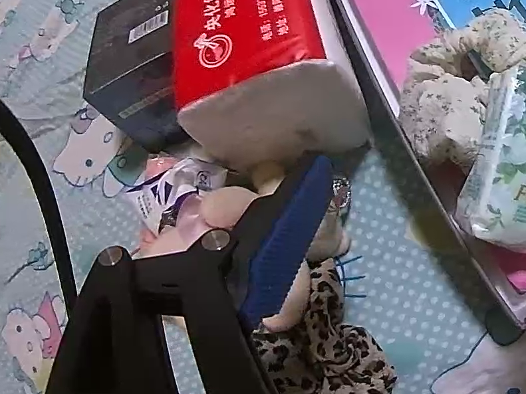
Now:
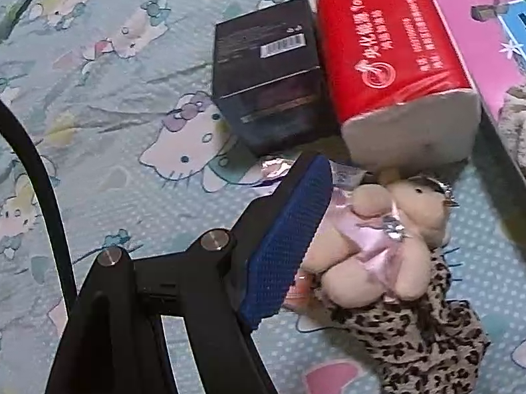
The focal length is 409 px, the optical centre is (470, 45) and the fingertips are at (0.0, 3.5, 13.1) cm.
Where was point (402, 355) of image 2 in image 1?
[283, 392]
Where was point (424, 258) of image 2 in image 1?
[302, 276]
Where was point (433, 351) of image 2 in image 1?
[323, 387]
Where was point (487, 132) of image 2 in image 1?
[380, 110]
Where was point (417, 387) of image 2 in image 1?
out of view
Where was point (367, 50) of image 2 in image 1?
[209, 21]
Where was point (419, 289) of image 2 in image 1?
[294, 316]
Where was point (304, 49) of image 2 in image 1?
[166, 28]
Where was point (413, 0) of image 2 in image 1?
out of view
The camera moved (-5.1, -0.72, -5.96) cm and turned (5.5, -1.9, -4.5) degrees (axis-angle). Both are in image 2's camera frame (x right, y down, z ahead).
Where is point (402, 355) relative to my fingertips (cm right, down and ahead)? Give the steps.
Same point in image 1: (283, 392)
Lens distortion: too large to triangulate
Depth ≈ 15.8 cm
Right of the camera ≈ -3.4 cm
Down from the camera ≈ 15.4 cm
From the fingertips = (right, down, depth) − fingertips = (-3.4, 15.4, 15.8) − (0.0, 3.5, 13.1) = (-3.4, 11.9, 2.7) cm
Between the fingers? no
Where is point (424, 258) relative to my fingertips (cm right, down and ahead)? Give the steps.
Same point in image 1: (302, 276)
Lens distortion: too large to triangulate
Depth ≈ 19.1 cm
Right of the camera ≈ -2.4 cm
Down from the camera ≈ 11.1 cm
From the fingertips = (right, down, depth) − fingertips = (-2.4, 11.1, 19.1) − (0.0, 3.5, 13.1) = (-2.4, 7.6, 6.0) cm
Between the fingers? no
